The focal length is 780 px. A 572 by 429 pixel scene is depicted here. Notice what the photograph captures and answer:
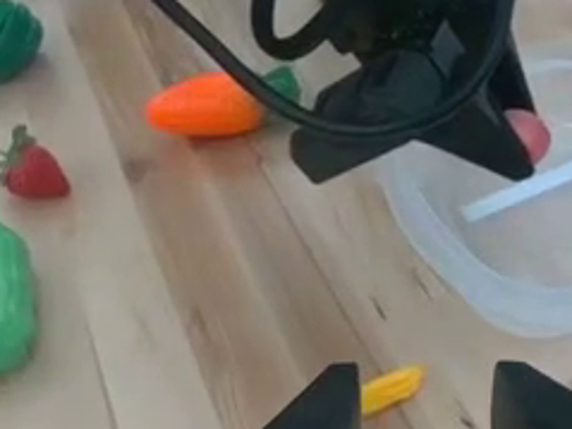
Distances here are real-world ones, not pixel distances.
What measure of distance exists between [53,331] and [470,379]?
21.1 cm

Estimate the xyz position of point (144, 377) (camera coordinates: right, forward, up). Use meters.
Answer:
(-0.068, 0.381, -0.079)

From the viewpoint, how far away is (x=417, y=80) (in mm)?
273

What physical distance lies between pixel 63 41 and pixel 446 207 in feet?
1.031

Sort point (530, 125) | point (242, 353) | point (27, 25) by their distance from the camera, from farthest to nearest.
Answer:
point (27, 25), point (242, 353), point (530, 125)

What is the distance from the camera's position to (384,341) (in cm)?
38.0

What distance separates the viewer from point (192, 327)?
398 millimetres

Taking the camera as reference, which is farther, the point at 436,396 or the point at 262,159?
the point at 262,159

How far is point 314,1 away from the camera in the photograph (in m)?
0.584

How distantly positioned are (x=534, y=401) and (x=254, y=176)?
0.387 meters

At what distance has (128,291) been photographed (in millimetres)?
418

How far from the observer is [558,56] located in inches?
20.37

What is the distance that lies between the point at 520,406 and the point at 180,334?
322 millimetres

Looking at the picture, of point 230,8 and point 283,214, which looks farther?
point 230,8

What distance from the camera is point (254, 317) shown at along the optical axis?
399mm

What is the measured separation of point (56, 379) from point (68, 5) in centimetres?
33.1

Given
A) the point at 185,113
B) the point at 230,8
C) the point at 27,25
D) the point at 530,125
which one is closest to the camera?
the point at 530,125

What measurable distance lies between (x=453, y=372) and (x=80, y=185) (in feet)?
0.816

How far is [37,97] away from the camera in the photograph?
0.539 meters

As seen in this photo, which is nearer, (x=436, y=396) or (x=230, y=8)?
(x=436, y=396)

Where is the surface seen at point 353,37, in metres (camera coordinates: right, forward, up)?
(0.028, 0.325, 0.073)

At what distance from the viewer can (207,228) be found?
1.456 ft

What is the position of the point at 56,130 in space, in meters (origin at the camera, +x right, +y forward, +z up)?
(-0.145, 0.514, 0.052)
